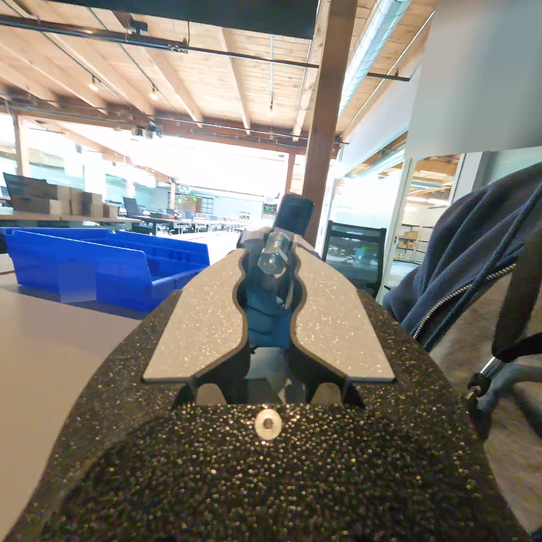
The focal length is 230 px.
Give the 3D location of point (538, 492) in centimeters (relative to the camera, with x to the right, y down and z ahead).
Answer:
(14.0, 11.6, 11.9)

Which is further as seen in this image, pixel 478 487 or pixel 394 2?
pixel 394 2

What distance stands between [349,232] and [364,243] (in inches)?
5.51

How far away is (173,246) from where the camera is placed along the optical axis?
0.56 m

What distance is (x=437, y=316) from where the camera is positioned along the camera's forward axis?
22.9cm

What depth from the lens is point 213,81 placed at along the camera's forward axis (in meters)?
4.25

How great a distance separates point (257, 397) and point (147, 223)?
16.061 feet

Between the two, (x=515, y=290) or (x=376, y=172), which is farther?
(x=376, y=172)

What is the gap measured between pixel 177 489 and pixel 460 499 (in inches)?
1.94

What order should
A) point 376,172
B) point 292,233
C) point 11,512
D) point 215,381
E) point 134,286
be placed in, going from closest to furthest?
point 215,381, point 11,512, point 292,233, point 134,286, point 376,172

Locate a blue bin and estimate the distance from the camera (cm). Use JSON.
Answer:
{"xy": [117, 264], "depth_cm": 35.7}

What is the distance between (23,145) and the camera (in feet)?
16.39

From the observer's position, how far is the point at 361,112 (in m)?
4.42

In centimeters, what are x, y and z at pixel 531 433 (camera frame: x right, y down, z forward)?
(15.6, 9.7, 13.6)

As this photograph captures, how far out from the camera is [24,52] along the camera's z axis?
3794 millimetres

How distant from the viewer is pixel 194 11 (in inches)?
68.46

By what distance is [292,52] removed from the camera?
3299 mm

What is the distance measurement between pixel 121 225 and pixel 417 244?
530.2 centimetres
